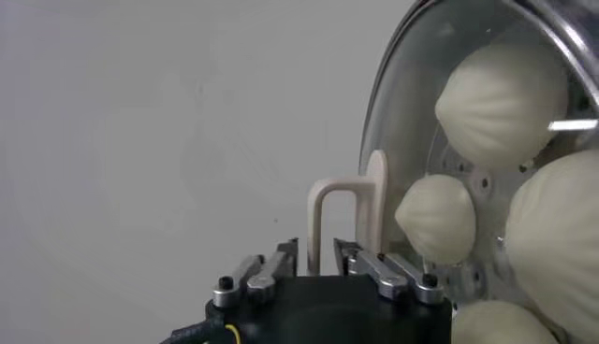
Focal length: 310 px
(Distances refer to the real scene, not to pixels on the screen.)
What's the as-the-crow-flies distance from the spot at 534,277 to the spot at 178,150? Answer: About 527 mm, straight-line.
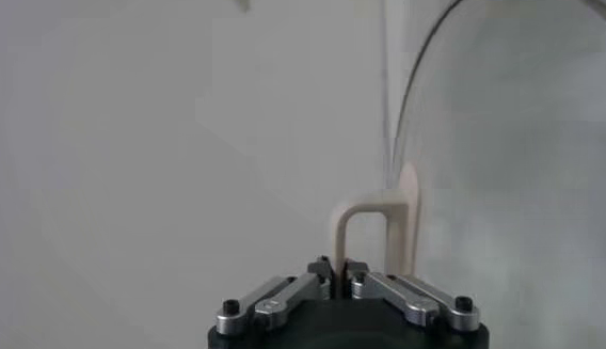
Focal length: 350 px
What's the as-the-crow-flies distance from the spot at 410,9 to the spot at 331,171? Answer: About 273 mm, straight-line.
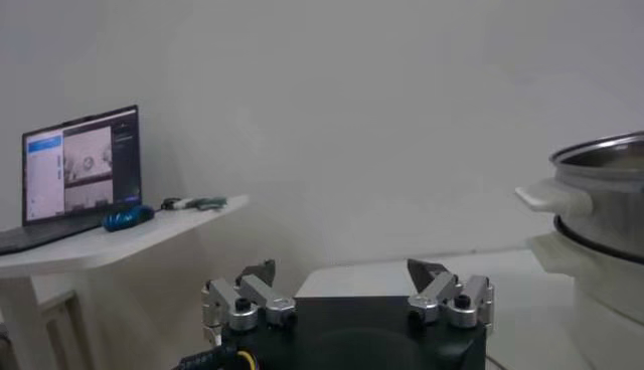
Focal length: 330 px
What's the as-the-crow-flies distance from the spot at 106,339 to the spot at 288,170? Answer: About 789 mm, straight-line.
